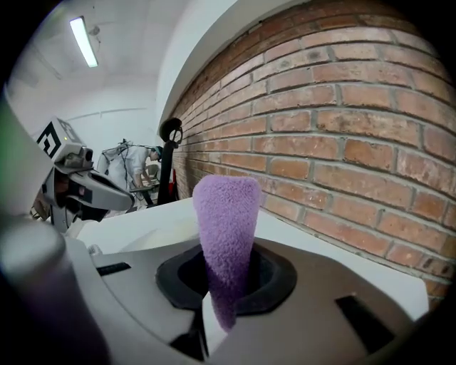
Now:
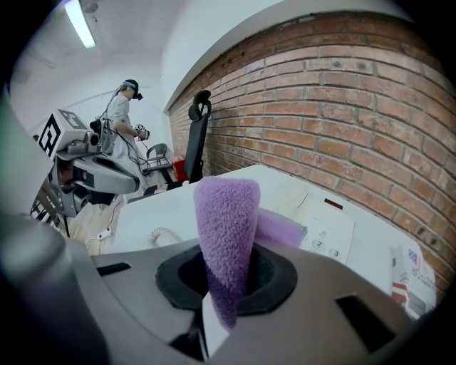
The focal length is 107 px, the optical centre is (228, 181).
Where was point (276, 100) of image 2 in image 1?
[229, 121]
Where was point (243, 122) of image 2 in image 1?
[206, 147]
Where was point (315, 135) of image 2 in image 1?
[265, 155]
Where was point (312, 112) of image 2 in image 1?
[260, 129]
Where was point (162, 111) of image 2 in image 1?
[155, 133]
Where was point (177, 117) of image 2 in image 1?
hidden
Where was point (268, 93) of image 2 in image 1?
[223, 116]
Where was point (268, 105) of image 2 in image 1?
[223, 128]
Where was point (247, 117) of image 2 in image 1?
[209, 141]
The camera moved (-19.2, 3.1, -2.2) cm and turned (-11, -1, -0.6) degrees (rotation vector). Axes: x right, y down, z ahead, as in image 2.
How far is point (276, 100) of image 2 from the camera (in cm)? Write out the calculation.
Same point in image 1: (229, 121)
Lens distortion: too large to triangulate
Depth ≈ 37.0 cm
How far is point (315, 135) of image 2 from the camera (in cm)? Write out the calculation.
Same point in image 1: (265, 155)
Lens distortion: too large to triangulate
Depth ≈ 30.5 cm
